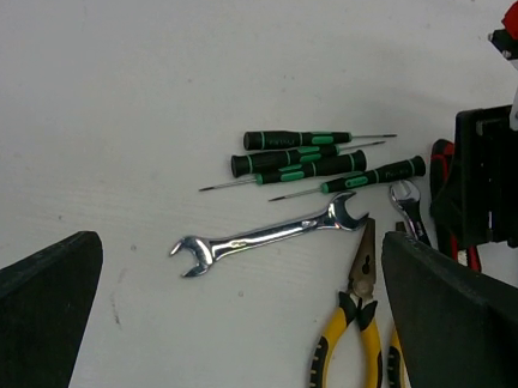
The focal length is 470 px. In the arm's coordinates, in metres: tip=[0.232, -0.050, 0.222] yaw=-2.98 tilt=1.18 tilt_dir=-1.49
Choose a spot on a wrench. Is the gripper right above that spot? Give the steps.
Wrench: at (261, 236)
Spot straight below the gripper: (194, 292)
Offset right in the picture ≈ 0.053 m
Offset up in the picture ≈ 0.046 m
Picture right, in the arm's axes = (cos(yaw), sin(yaw)) = (cos(-2.98), sin(-2.98)) = (-0.987, -0.161)
Picture up, in the arm's axes = (-sin(yaw), cos(yaw)) = (0.161, -0.987)
Move = offset right * picture right + offset up * picture up = 0.053 * (-0.987, -0.161) + 0.046 * (0.161, -0.987) = (-0.045, -0.054) m
New position = tip + move = (0.232, -0.050) + (-0.045, -0.054) = (0.187, -0.104) m
Length of the move = sqrt((-0.045)^2 + (-0.054)^2) = 0.070 m
Lined up (within 0.02 m)? 0.070 >= 0.02, so no
